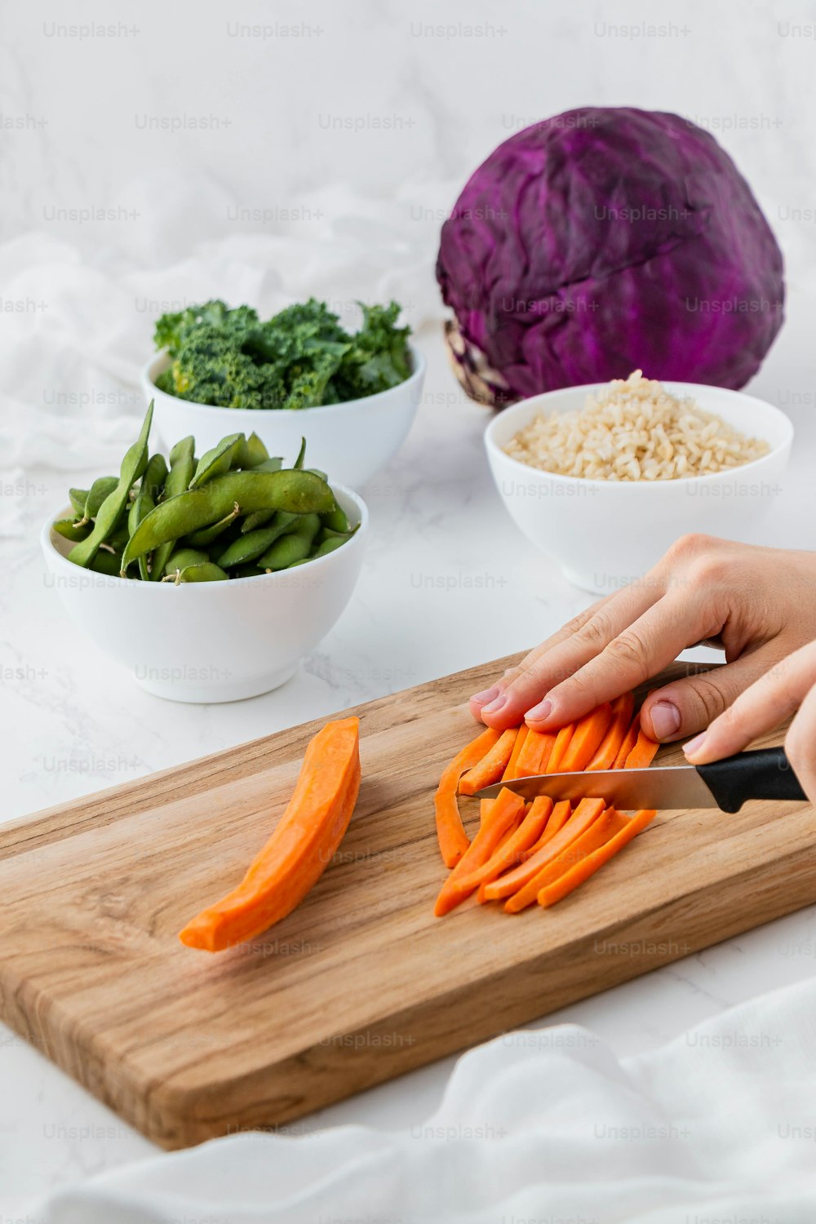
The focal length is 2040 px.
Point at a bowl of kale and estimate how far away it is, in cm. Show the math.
Pixel: (289, 383)
Opposite edges: (147, 366), (419, 398)
Size in pixels = sqrt((419 - 147)**2 + (398 - 366)**2) = 274 px
True size ~ 12.9 cm
Distance from the camera = focal length * true size / size in pixels = 2040 * 12.9 / 274 = 96.0 cm
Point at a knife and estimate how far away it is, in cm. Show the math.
Pixel: (671, 785)
Opposite edges: (476, 792), (796, 778)
Size in pixels = sqrt((796 - 476)**2 + (792 - 778)**2) = 320 px
True size ~ 10.6 cm
Distance from the camera = focal length * true size / size in pixels = 2040 * 10.6 / 320 = 67.6 cm
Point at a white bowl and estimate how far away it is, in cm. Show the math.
Pixel: (212, 617)
Opposite edges: (80, 627), (344, 607)
Size in pixels = sqrt((344 - 80)**2 + (627 - 607)**2) = 265 px
True size ~ 10.3 cm
Distance from the camera = focal length * true size / size in pixels = 2040 * 10.3 / 265 = 79.3 cm
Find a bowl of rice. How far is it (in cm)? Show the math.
Pixel: (636, 470)
Opposite edges: (497, 487), (788, 453)
Size in pixels = sqrt((788 - 497)**2 + (487 - 453)**2) = 293 px
True size ~ 12.6 cm
Distance from the camera = focal length * true size / size in pixels = 2040 * 12.6 / 293 = 87.7 cm
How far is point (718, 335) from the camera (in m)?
1.019
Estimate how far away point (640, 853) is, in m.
0.692
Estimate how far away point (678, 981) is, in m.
0.675
